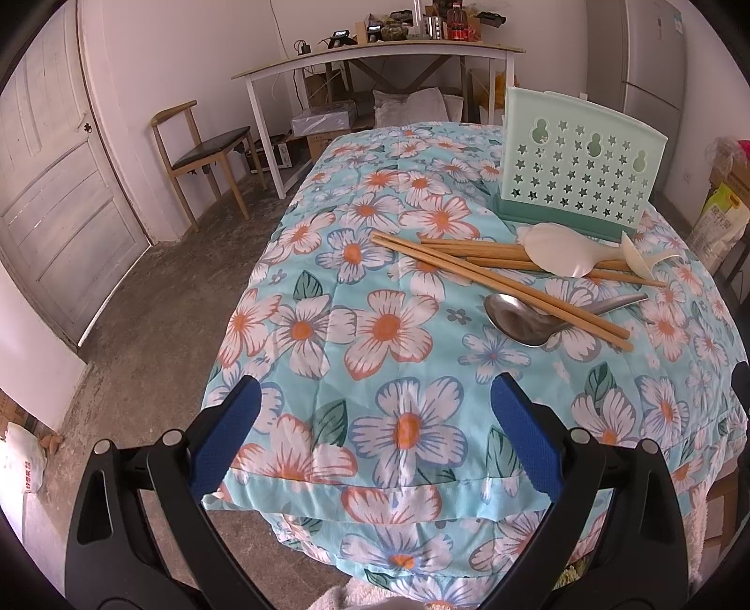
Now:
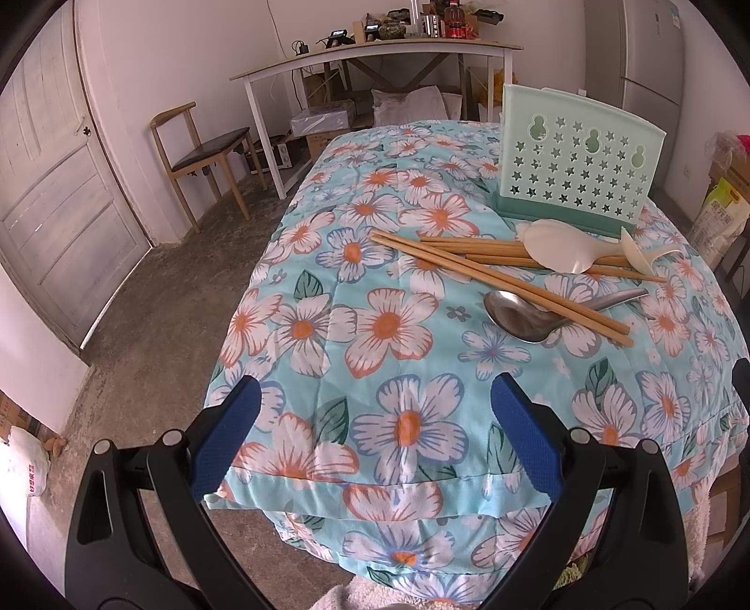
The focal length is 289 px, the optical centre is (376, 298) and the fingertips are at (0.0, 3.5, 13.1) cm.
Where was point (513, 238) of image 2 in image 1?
[514, 241]
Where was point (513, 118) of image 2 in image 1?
[516, 121]
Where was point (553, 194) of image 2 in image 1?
[554, 198]
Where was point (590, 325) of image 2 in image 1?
[590, 329]
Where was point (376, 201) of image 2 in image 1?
[377, 202]
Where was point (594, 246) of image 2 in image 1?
[595, 250]
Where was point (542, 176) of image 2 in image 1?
[544, 180]
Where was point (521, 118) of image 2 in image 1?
[524, 121]
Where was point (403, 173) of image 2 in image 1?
[404, 175]
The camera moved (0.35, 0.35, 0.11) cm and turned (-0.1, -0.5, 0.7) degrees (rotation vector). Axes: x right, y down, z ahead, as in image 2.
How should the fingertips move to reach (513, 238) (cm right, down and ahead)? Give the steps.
Same point in image 1: (514, 241)
Lens distortion: small
Without the rotation = (514, 241) rotated by (0.1, 0.5, -0.7) degrees = (516, 239)
Parallax in x = 516 - 513 = 3 px, too small to triangulate
Estimated depth ~ 24.6 cm
Right of the camera ~ 12.9 cm
Down from the camera ~ -5.6 cm
From the fingertips = (right, down, depth) - fingertips = (12.9, -5.6, 24.6) - (0.0, 3.5, 13.1) = (12.9, -9.1, 11.5) cm
Is that point where the fingertips would close? no
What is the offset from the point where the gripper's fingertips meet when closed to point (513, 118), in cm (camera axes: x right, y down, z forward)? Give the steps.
Same point in image 1: (516, 121)
Lens distortion: too large to triangulate
Estimated depth ~ 20.3 cm
Right of the camera ~ 12.5 cm
Down from the camera ~ -16.4 cm
From the fingertips = (right, down, depth) - fingertips = (12.5, -16.4, 20.3) - (0.0, 3.5, 13.1) = (12.5, -19.9, 7.2) cm
Is that point where the fingertips would close? no
